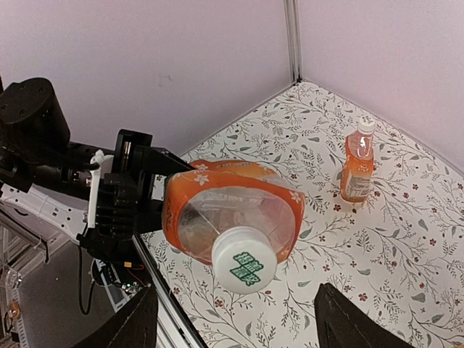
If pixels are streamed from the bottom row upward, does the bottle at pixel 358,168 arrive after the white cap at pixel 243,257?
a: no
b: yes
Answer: b
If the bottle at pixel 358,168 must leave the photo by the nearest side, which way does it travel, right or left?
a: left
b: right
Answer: b
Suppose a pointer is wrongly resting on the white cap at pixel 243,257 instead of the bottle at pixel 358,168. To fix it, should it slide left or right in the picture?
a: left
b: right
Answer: b
